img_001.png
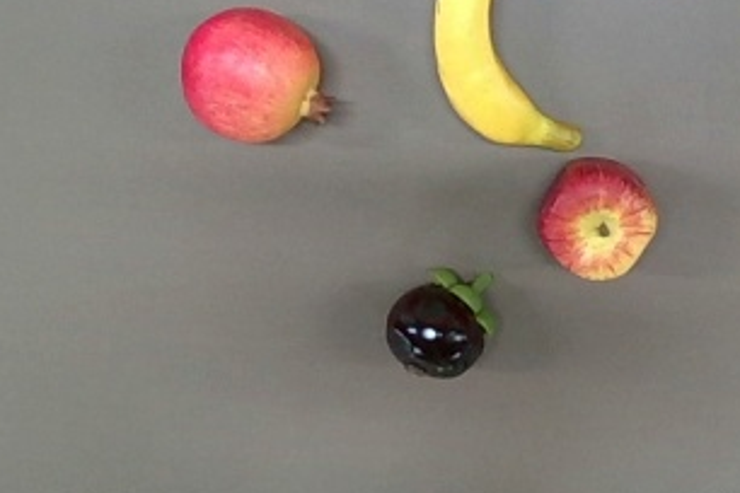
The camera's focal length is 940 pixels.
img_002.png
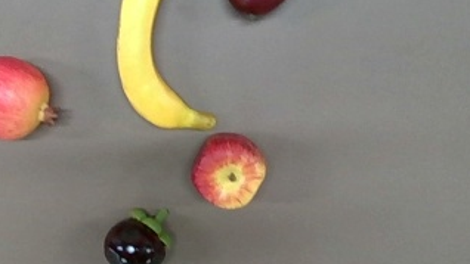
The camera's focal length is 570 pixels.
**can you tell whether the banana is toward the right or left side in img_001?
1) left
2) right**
2)

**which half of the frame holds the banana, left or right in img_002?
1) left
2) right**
1)

